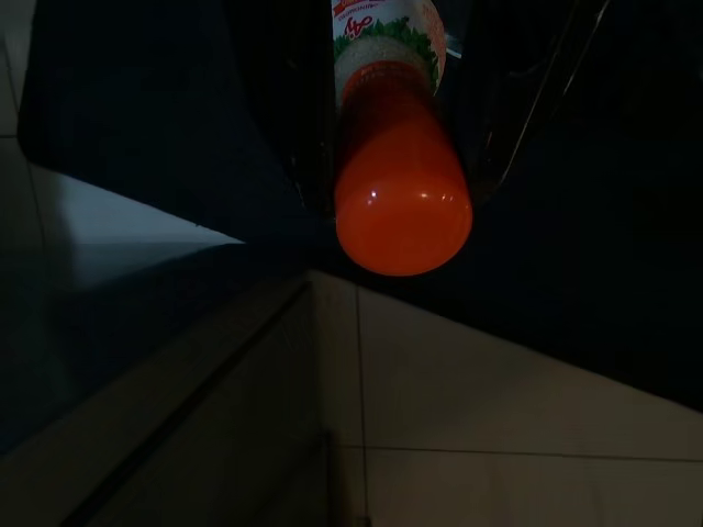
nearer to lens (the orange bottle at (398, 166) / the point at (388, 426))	The orange bottle at (398, 166)
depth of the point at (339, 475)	88 centimeters
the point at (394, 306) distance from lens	80 centimeters
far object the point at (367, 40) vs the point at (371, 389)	The point at (371, 389)
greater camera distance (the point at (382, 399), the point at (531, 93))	The point at (382, 399)
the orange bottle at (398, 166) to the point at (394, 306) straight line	73 centimeters
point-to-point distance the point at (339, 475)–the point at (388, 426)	15 centimeters
